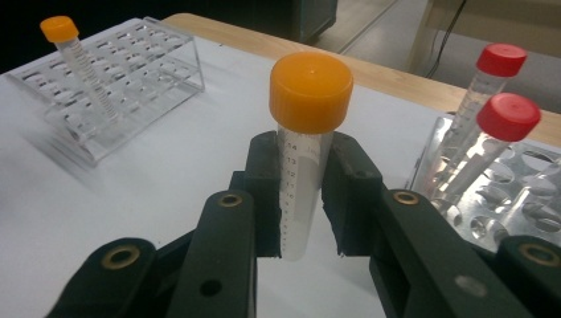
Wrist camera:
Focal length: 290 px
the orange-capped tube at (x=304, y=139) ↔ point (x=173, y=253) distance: 4.4 cm
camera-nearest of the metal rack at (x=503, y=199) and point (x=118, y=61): the metal rack at (x=503, y=199)
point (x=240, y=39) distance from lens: 50.4 cm
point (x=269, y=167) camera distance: 8.2 cm
